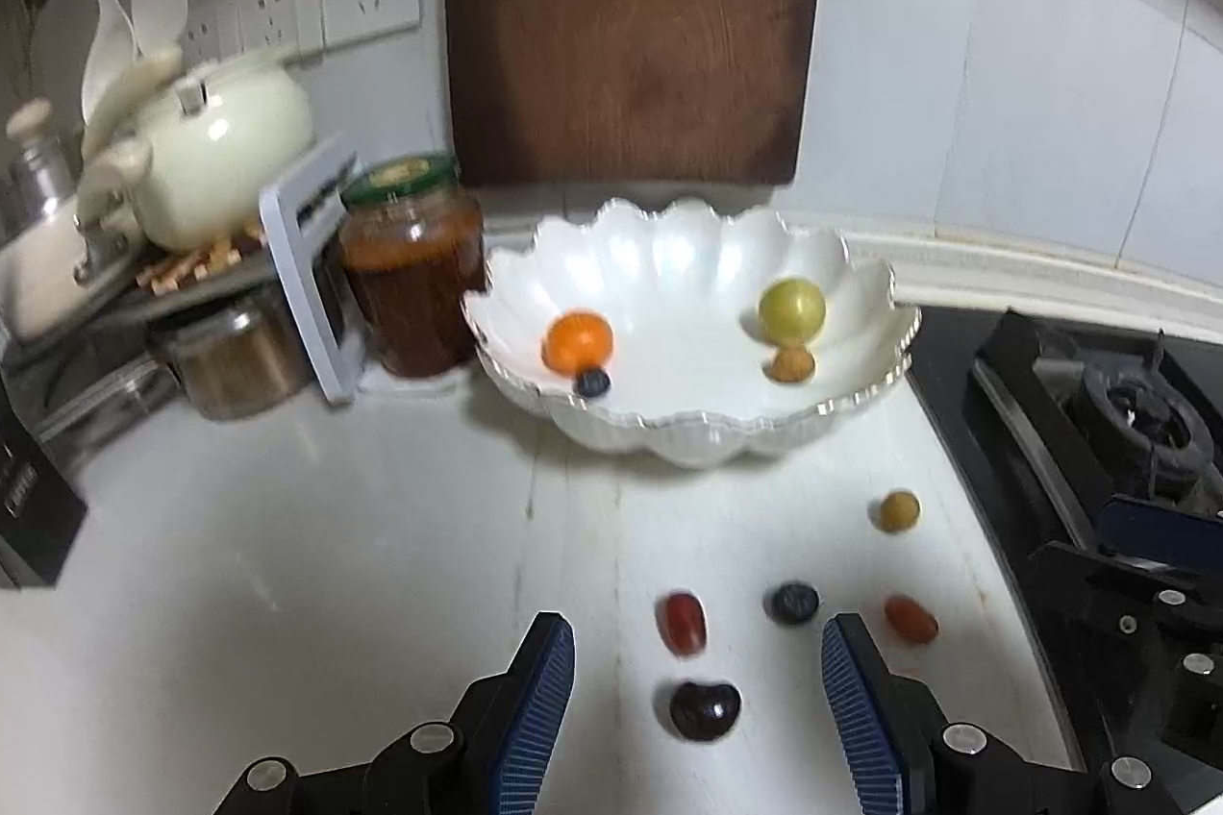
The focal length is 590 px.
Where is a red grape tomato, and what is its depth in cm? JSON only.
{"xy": [683, 621], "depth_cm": 25.4}
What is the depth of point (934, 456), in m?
0.35
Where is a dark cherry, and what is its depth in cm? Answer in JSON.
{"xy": [705, 709], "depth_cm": 21.9}
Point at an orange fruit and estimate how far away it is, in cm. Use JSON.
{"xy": [577, 342], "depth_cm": 36.1}
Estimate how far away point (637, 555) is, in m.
0.29
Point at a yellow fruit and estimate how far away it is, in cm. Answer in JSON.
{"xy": [897, 512], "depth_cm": 30.2}
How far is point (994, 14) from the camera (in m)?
0.33
